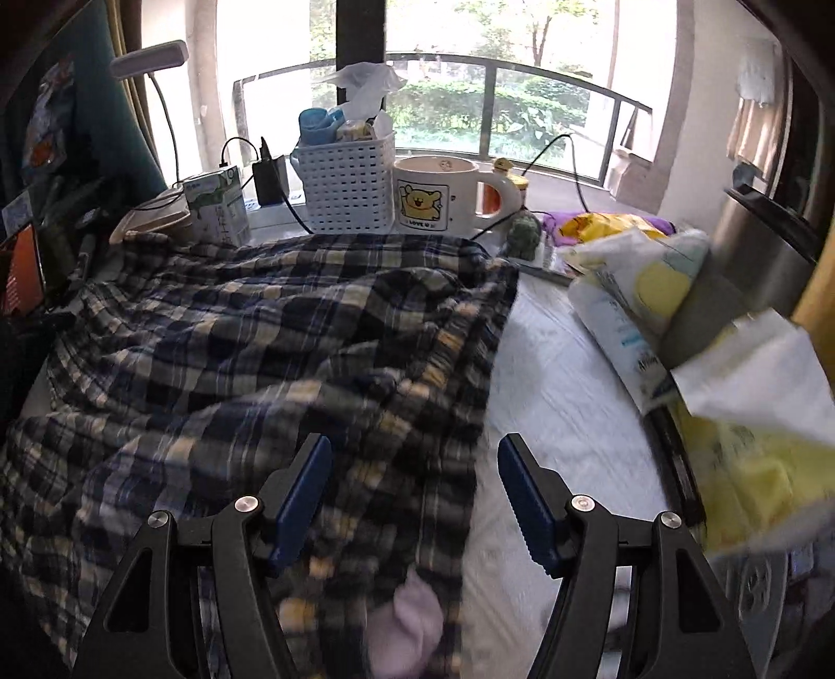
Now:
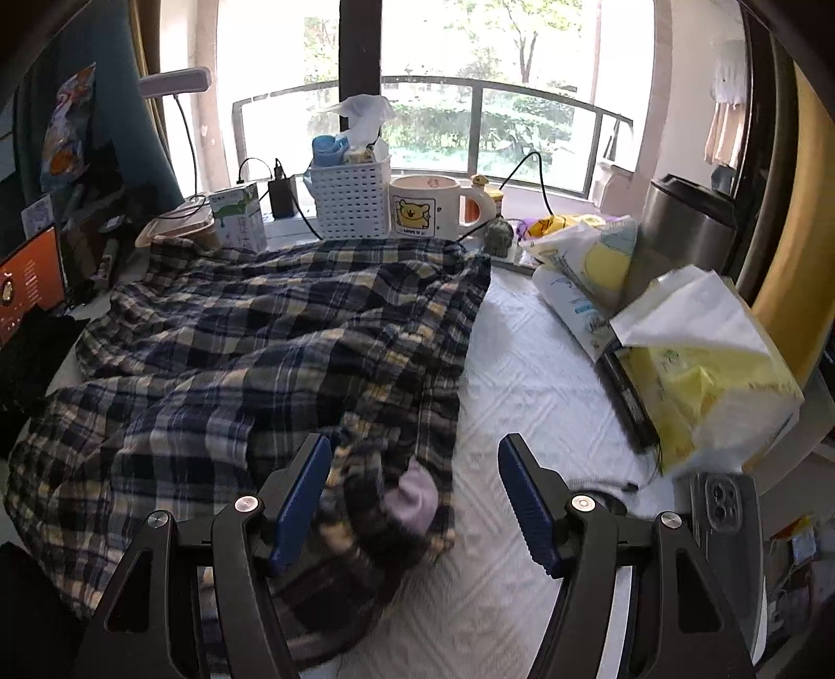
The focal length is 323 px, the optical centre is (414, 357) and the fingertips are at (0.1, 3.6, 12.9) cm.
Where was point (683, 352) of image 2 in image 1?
[762, 436]
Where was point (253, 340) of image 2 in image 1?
[214, 377]
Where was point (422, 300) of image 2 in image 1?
[431, 328]
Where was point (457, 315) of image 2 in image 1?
[477, 348]
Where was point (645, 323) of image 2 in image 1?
[722, 391]
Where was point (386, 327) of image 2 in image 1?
[381, 376]
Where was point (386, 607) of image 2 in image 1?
out of view
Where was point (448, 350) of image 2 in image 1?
[463, 401]
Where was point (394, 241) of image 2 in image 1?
[396, 238]
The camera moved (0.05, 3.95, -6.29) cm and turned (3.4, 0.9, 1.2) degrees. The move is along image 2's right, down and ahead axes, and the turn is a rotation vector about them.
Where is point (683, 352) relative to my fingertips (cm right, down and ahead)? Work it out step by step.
In image 1: (762, 436)
Lens distortion: too large to triangulate
Depth ≈ 13.9 cm
Right of the camera ≈ 15.8 cm
Down from the camera ≈ -0.3 cm
Offset = (right, down, depth) − fingertips = (15.8, -0.3, 13.9) − (0.1, 3.6, 12.9) = (15.7, -3.9, 1.0) cm
If I closed now, would that point be between the fingertips? no
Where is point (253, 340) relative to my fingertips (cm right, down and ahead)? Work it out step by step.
In image 1: (214, 377)
Lens distortion: too large to triangulate
Depth ≈ 23.7 cm
Right of the camera ≈ -13.0 cm
Down from the camera ≈ -1.4 cm
Offset = (right, down, depth) − fingertips = (-13.0, -1.4, 23.7) − (0.1, 3.6, 12.9) = (-13.1, -5.0, 10.8) cm
If I closed now, would that point be between the fingertips? no
